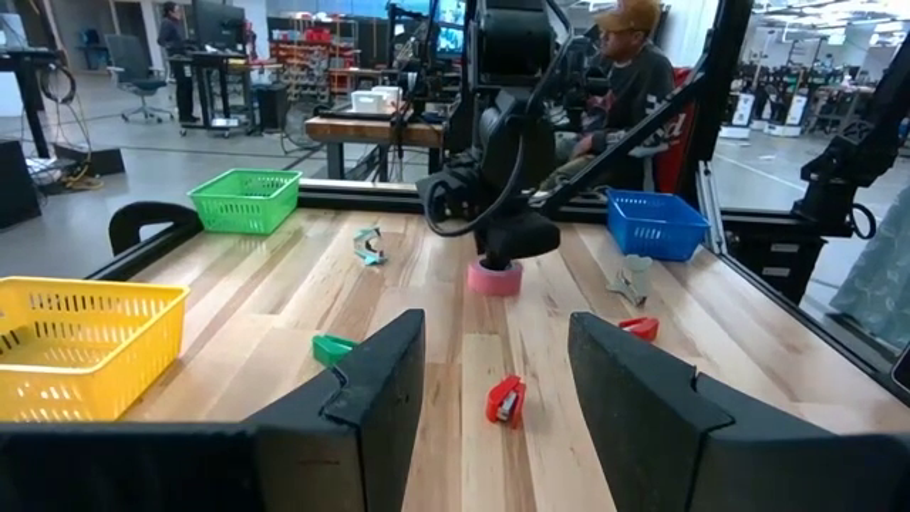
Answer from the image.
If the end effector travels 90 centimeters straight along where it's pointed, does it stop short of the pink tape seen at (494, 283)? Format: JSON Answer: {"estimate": false}
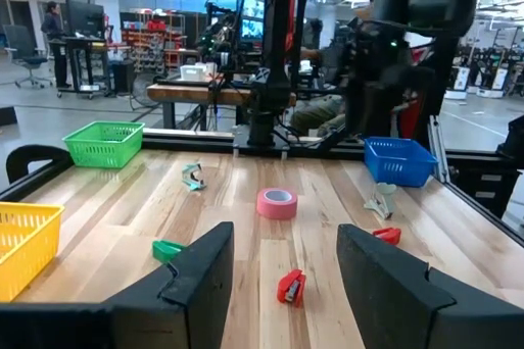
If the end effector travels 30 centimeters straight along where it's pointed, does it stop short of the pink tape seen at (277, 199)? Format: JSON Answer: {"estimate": true}
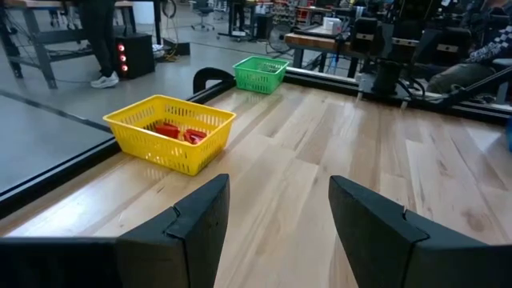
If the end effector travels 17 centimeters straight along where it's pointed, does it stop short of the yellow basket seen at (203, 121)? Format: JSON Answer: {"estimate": true}
